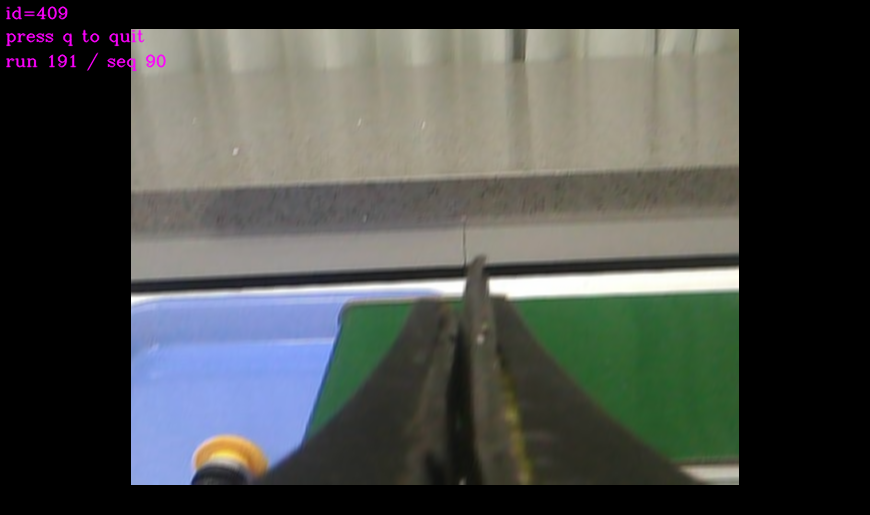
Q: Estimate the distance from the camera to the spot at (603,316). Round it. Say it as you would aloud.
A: Forty-two centimetres
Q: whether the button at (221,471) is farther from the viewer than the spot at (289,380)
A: No
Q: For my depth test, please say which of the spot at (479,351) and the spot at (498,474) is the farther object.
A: The spot at (479,351)
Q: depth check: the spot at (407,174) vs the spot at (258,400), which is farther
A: The spot at (407,174)
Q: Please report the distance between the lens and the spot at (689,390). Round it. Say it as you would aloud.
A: Thirty-five centimetres
